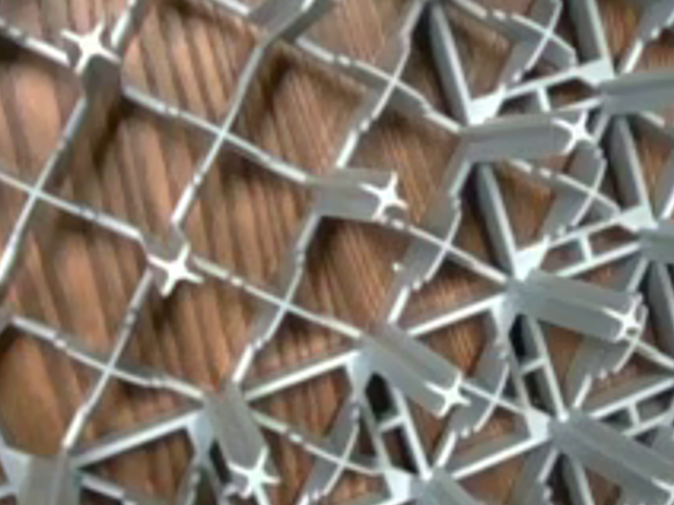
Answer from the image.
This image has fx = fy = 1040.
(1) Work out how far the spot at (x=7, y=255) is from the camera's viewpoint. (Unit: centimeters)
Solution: I'd say 32.7 cm.
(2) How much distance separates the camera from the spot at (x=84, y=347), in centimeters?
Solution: Roughly 33.5 cm.
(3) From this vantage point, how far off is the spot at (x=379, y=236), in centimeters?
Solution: 35.0 cm or so.
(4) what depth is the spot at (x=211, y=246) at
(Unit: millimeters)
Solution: Depth: 343 mm.
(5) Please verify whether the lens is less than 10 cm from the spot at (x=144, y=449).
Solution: No.
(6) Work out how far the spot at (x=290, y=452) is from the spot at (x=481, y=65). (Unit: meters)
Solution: About 0.143 m.
